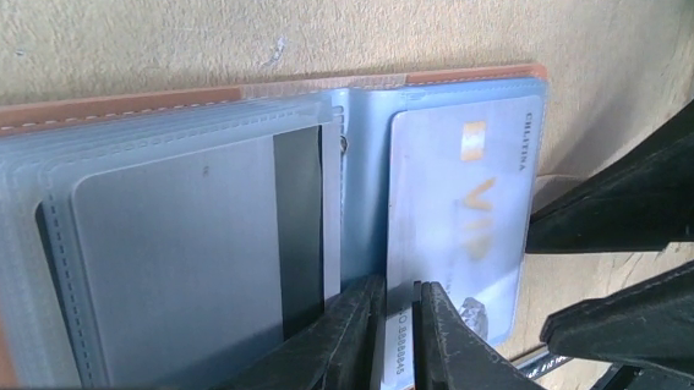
Input: Sideways adjustment for the VIP credit card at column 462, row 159?
Output: right 0.7 in
Input: What is the remaining forward travel for the fingers to reach the VIP credit card?
Output: 1.0 in
